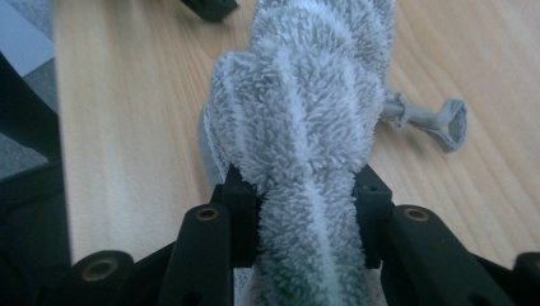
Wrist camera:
Question: Determine whether the spot at (126, 31) or the spot at (24, 245) is closer to the camera.
Answer: spot at (126, 31)

Question: Find the distance between the spot at (345, 177) and the camera. (in centimetres) Just the number.
Answer: 7.9

Question: Distance to the spot at (420, 38) exceeds distance to the spot at (376, 227) by how much? (in centimetres) Just the number.
Answer: 9.8

